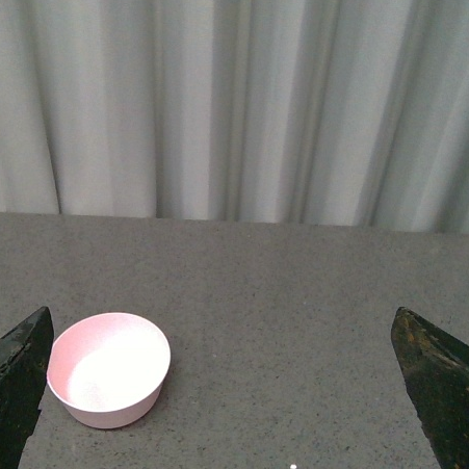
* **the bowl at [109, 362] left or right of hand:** left
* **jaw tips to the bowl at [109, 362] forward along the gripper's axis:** 0.241m
